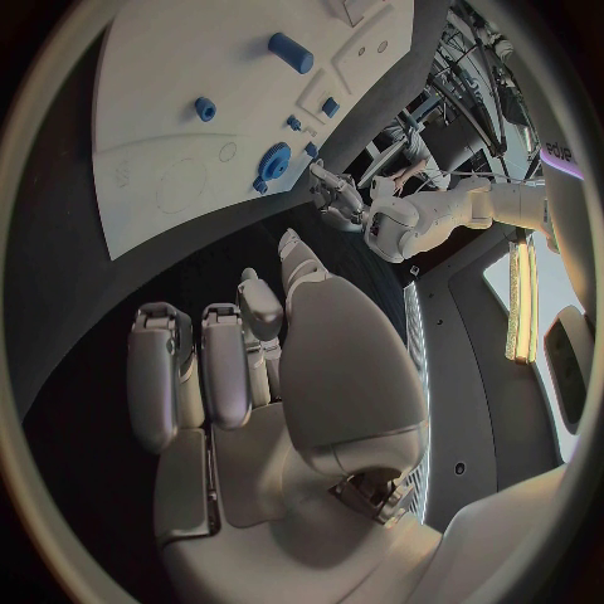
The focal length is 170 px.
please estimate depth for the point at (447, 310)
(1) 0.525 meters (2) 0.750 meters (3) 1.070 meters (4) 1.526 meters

4

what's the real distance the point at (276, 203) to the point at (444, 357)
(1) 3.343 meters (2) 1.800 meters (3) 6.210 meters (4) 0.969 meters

2

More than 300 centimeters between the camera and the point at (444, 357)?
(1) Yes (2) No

2

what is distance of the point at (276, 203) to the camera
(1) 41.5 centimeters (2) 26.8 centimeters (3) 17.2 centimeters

1

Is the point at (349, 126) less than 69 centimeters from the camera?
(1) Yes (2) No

1

